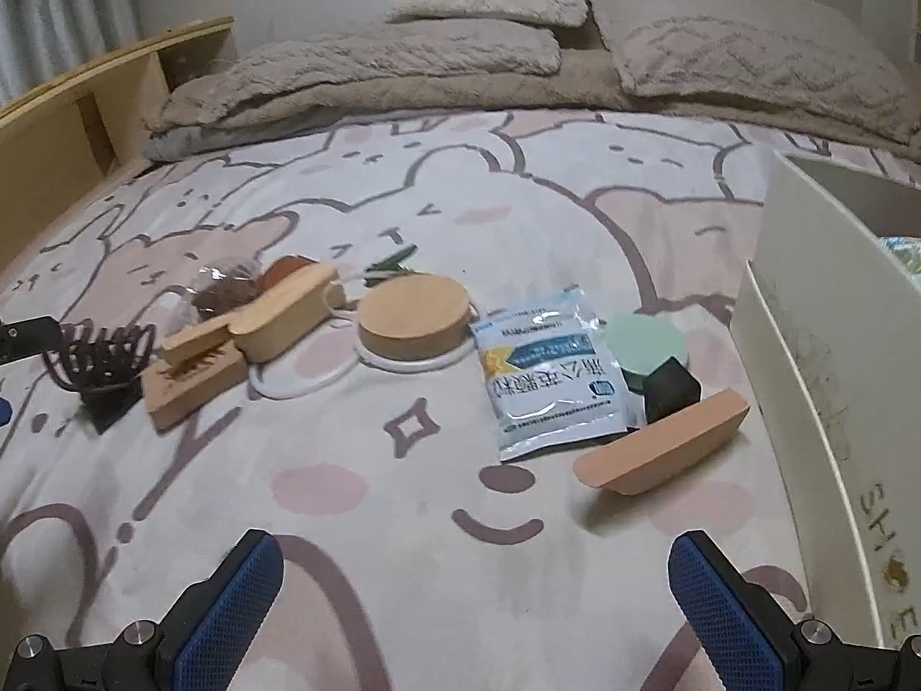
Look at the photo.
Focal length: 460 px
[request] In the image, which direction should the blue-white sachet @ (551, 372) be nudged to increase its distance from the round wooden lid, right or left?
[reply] right
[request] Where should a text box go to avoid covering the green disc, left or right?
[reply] left
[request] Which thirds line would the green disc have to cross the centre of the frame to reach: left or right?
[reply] left
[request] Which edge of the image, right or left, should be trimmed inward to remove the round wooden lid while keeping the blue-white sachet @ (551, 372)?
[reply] left
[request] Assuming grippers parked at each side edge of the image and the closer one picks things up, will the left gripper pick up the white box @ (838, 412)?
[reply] no
